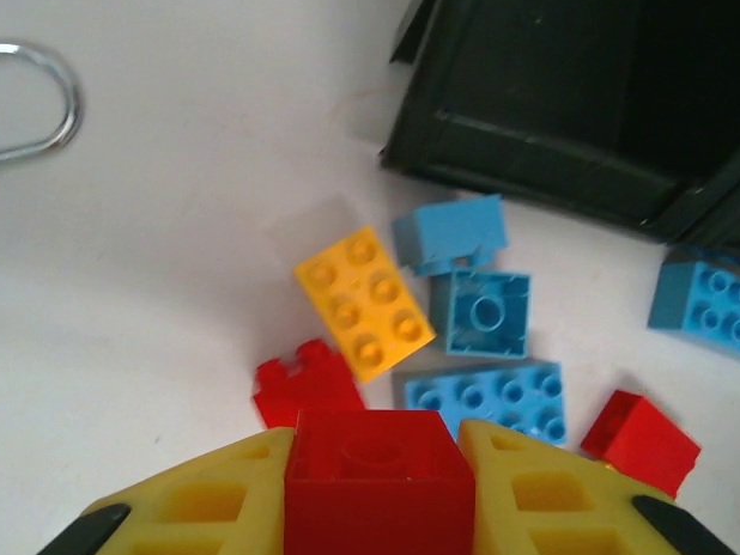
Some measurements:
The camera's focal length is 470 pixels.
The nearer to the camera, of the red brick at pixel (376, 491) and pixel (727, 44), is the red brick at pixel (376, 491).
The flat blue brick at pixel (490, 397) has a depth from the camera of 174 mm.
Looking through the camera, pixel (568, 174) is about 165 mm away.
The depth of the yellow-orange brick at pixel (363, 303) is 165 mm.
